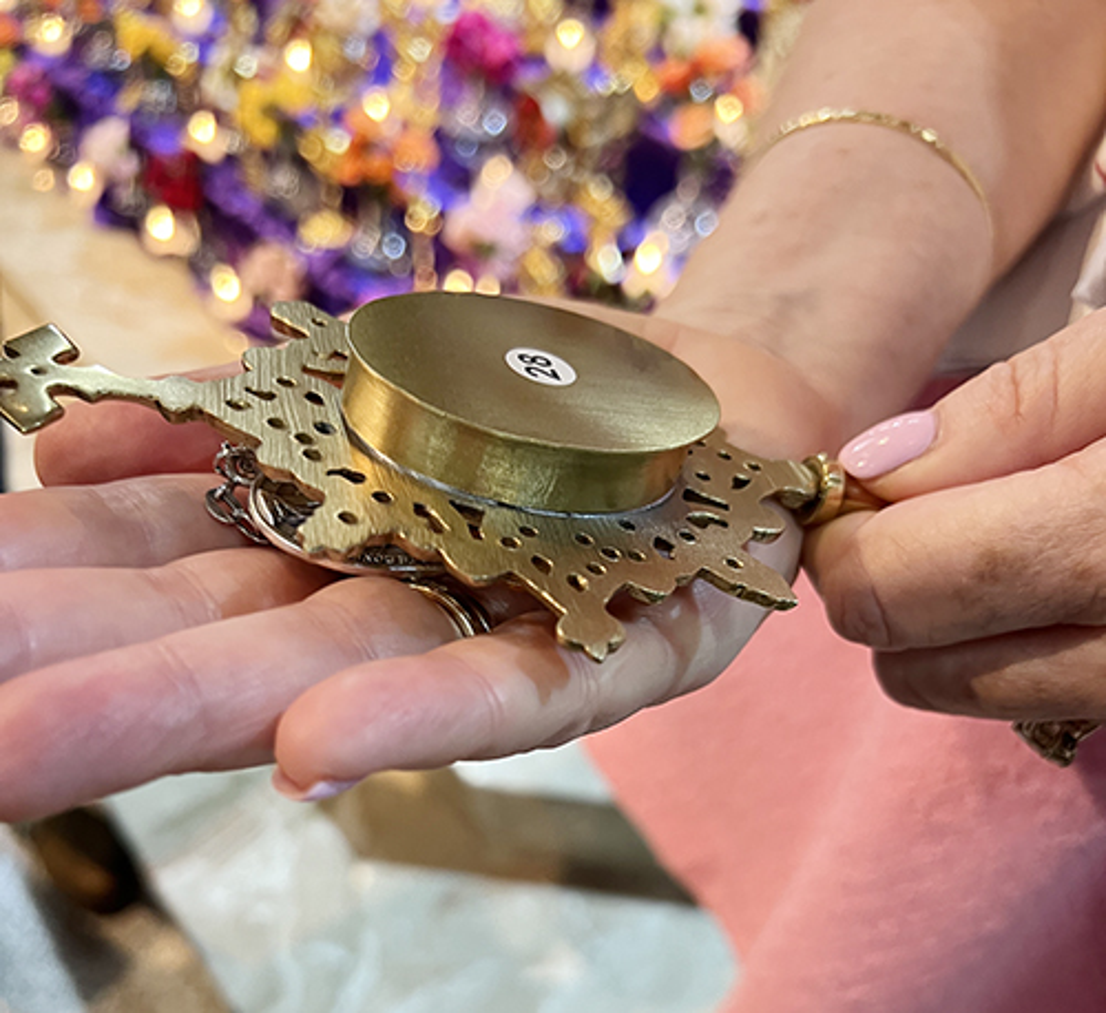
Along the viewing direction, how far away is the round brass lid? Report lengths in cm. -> 25.9
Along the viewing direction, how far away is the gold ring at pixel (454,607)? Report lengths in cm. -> 24.8
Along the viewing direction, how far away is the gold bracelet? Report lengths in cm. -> 34.7
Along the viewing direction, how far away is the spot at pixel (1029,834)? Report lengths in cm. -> 29.7
